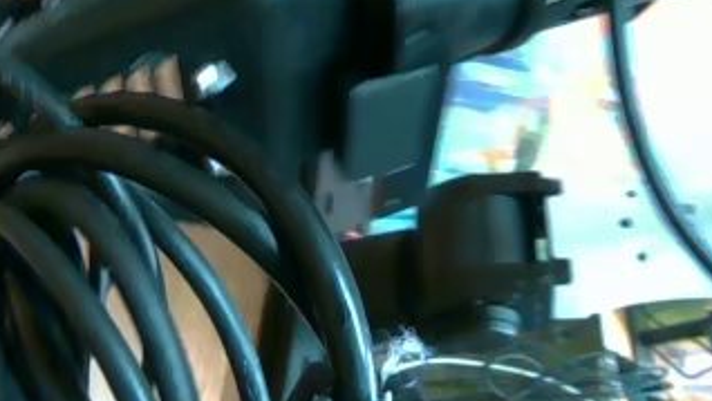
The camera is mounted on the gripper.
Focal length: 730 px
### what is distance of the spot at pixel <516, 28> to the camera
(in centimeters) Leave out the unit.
15.8

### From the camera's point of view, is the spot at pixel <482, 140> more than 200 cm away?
no

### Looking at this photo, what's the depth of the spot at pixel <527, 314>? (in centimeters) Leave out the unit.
36.2

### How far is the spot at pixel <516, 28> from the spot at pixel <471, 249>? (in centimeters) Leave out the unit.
21.7

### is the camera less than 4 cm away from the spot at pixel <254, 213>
no

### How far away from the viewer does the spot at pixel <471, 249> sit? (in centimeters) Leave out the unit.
36.4

